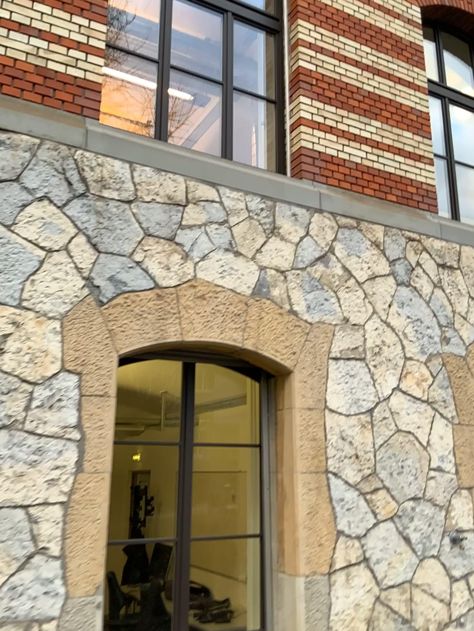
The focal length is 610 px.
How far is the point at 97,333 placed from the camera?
3.80 meters

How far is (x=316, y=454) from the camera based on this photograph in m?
4.31

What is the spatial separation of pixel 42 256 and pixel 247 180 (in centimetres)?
170

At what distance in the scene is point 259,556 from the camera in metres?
4.69

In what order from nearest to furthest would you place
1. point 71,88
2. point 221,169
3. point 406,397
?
point 71,88 < point 221,169 < point 406,397

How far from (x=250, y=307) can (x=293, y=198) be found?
1.03 m

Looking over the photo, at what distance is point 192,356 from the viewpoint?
4.27 meters

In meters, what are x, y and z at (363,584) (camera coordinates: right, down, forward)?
(0.88, 1.88, 4.34)

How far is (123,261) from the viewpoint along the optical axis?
13.2 feet

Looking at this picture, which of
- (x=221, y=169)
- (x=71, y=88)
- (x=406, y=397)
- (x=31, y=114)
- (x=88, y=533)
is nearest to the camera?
(x=88, y=533)

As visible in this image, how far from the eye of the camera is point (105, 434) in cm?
371

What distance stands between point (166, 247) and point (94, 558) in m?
1.99

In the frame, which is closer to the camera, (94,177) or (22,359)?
(22,359)

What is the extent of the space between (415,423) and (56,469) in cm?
280

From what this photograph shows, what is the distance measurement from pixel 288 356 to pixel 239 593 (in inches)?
74.8

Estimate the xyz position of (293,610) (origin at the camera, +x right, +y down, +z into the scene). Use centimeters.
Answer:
(37, 193, 407)

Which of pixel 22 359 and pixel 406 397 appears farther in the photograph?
pixel 406 397

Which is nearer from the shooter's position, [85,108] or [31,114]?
[31,114]

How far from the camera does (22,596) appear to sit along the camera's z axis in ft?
10.8

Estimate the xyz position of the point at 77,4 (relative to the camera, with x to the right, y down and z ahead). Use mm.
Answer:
(-1156, -2248, 4358)

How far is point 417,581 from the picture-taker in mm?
4578

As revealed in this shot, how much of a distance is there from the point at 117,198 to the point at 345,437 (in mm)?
2371

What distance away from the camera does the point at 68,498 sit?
139 inches
